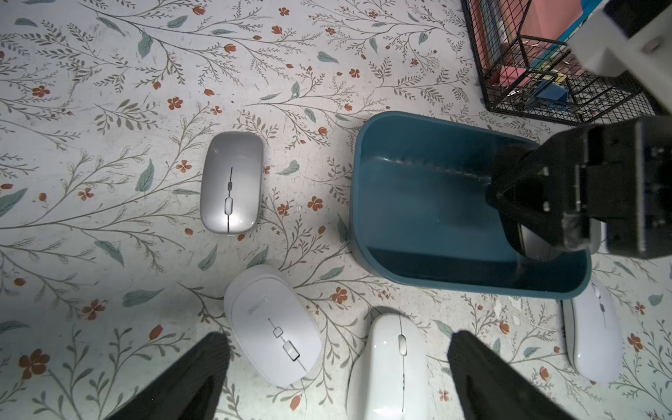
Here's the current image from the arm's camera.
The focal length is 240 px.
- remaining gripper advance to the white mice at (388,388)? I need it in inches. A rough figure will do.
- approximately 2 inches
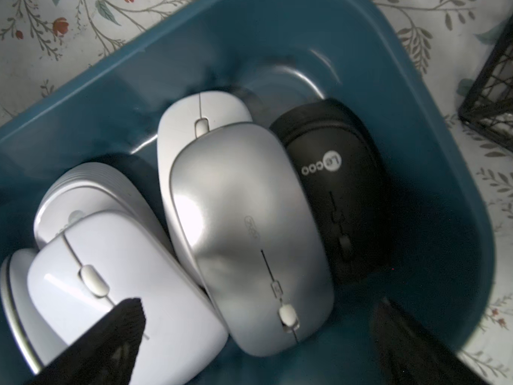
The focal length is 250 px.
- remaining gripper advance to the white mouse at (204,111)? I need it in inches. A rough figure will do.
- approximately 3 inches
